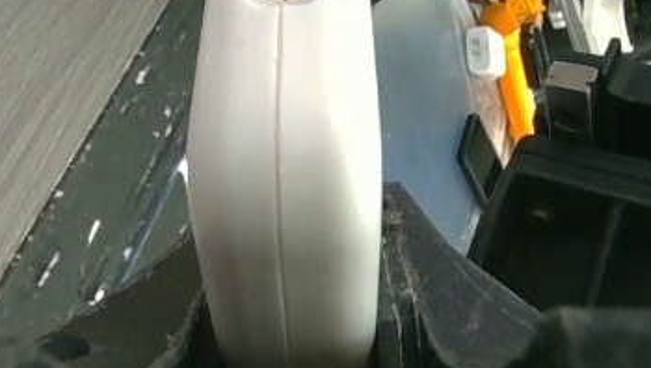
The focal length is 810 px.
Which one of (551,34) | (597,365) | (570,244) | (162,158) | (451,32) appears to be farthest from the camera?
(551,34)

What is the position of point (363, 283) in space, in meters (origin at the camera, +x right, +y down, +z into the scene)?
(0.003, 0.009, 0.073)

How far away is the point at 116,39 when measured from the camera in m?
0.436

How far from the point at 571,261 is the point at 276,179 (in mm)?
108

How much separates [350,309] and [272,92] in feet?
0.071

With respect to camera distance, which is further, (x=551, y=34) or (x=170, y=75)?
(x=551, y=34)

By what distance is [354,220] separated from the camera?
0.221ft

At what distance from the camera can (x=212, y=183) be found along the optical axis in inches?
2.58

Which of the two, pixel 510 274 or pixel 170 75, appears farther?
pixel 170 75

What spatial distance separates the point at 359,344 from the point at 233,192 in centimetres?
2.2

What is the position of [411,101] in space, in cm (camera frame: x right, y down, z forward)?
(8.5, -8.3, 78.9)

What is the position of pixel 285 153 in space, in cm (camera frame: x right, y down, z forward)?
(-0.3, -0.3, 6.4)

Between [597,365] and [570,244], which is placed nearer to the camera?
[597,365]

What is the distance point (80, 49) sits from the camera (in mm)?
413

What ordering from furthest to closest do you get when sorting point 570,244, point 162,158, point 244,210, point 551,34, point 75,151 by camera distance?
point 551,34 → point 162,158 → point 75,151 → point 570,244 → point 244,210

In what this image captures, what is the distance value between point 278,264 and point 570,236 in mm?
104

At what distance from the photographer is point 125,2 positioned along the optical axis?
443 millimetres

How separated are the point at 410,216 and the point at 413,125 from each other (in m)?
0.674

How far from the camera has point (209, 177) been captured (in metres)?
0.066

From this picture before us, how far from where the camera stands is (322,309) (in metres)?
0.073

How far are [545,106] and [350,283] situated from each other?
98mm

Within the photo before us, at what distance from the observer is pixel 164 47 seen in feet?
1.543

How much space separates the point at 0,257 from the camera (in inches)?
14.46
